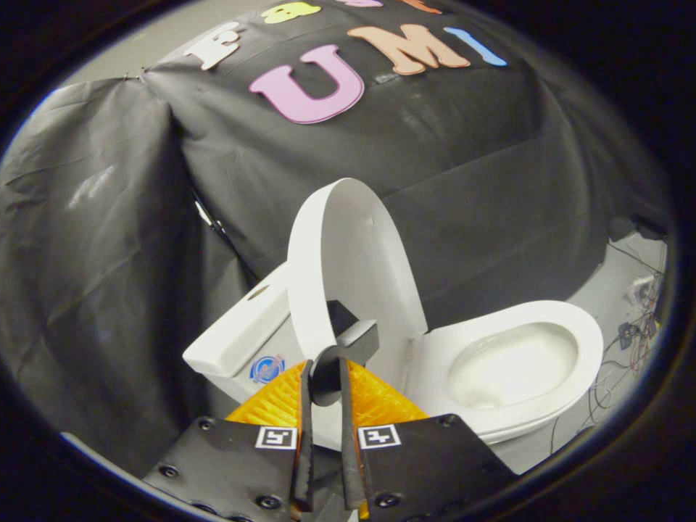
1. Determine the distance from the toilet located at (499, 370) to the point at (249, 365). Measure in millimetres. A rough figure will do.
369 millimeters
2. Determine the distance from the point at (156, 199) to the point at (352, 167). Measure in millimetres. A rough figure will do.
507 millimeters
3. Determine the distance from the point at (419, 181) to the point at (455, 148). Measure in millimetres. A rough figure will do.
169 millimeters
